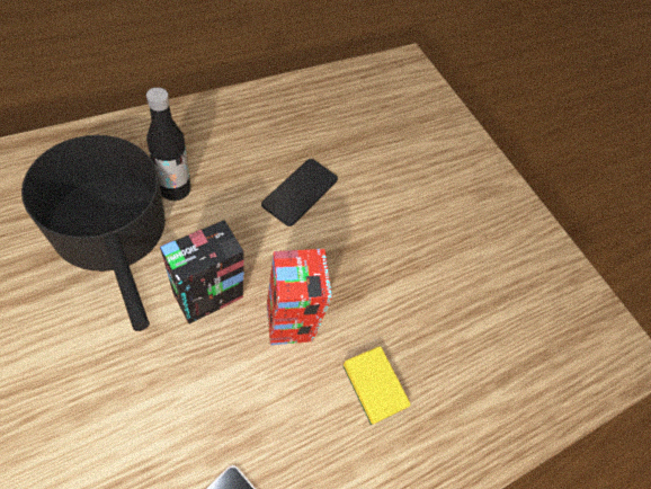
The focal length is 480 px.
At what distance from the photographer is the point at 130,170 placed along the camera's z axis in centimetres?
87.1

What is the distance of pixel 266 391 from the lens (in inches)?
29.59

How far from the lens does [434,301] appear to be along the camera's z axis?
34.54 inches

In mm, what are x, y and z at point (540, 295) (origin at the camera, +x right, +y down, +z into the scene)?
(405, 97, 919)

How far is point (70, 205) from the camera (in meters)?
0.852

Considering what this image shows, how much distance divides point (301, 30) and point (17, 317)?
6.509 ft

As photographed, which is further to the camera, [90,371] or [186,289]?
[90,371]

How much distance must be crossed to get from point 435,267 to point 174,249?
0.486m

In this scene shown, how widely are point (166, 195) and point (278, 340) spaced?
34.5 cm

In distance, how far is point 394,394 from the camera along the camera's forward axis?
2.483ft

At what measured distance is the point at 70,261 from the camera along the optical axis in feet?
2.600

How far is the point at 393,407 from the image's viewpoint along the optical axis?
29.40 inches

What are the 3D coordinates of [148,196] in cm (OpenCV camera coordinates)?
(-32.7, -8.8, 88.7)

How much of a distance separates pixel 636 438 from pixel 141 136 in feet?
5.698

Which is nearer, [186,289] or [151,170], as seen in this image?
[186,289]

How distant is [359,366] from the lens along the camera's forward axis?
77.0cm

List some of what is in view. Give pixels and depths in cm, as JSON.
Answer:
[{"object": "phone", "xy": [299, 192], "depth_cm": 94.0}, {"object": "sponge", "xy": [376, 384], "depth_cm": 76.0}, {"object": "pot", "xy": [98, 204], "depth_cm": 86.2}, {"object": "box", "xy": [205, 270], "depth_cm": 66.2}]

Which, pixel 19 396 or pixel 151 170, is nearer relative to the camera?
pixel 19 396
